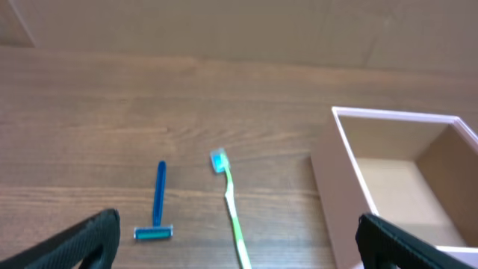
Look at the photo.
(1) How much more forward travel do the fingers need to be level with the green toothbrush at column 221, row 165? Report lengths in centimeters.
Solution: 23.3 centimeters
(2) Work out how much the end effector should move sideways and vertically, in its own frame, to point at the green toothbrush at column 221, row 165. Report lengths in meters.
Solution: left 0.027 meters, down 0.127 meters
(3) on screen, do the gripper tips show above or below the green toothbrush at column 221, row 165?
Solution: below
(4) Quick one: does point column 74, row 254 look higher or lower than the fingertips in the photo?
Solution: lower
